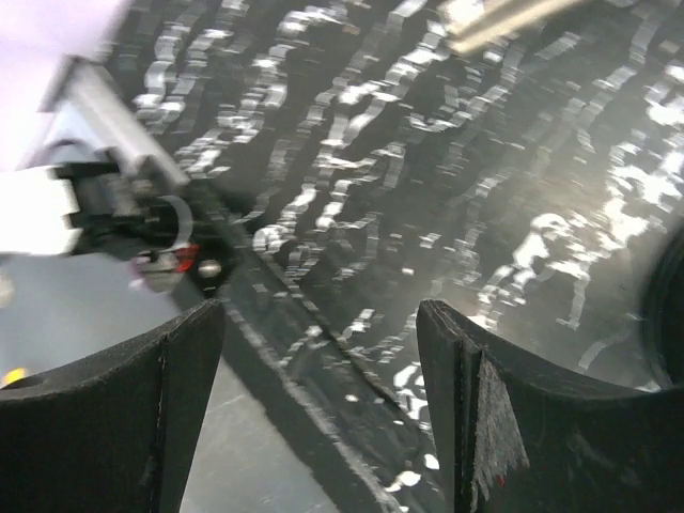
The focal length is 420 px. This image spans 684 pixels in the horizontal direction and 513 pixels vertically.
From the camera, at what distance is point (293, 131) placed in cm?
43.7

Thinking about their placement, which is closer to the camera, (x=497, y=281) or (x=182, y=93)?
(x=497, y=281)

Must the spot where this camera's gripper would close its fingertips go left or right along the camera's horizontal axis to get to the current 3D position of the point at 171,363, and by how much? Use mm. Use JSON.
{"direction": "left", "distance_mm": 33}

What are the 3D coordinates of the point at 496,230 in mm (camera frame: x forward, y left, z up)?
(354, -130, 26)

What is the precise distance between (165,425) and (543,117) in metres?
0.35

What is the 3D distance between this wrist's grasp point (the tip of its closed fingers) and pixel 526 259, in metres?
0.25

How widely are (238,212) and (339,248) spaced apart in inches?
5.18

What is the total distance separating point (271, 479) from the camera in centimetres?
45.5

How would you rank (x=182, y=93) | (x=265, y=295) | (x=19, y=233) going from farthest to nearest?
(x=182, y=93)
(x=265, y=295)
(x=19, y=233)

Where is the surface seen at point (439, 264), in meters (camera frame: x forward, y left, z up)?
(0.374, -0.086, -0.004)

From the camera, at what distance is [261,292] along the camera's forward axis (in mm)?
459

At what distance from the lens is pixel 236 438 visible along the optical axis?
476 millimetres

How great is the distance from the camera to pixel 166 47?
0.52 metres

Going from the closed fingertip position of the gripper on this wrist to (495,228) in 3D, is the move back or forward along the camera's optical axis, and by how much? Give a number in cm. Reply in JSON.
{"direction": "forward", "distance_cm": 20.5}

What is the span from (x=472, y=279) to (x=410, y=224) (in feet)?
0.24

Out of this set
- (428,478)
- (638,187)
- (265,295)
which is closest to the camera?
(638,187)

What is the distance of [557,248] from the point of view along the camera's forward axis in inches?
13.16

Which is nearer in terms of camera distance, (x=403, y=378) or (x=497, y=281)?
(x=497, y=281)

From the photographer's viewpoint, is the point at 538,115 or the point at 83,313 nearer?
the point at 538,115

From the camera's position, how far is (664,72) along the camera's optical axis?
303 mm

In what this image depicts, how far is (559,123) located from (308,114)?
233mm

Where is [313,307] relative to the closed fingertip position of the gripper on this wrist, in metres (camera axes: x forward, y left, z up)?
(0.281, 0.022, -0.031)

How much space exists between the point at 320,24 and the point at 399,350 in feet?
1.09

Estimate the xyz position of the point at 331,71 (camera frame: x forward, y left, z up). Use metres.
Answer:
(0.418, 0.011, 0.189)

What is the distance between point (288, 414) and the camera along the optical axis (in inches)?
17.49

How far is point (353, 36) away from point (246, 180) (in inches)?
7.21

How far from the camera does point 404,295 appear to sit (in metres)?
0.39
